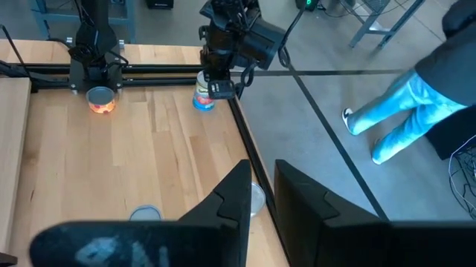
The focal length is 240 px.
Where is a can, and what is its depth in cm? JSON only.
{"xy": [100, 95], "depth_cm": 61.8}
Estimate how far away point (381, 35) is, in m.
3.489
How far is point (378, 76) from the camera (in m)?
2.880
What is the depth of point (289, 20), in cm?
303.7
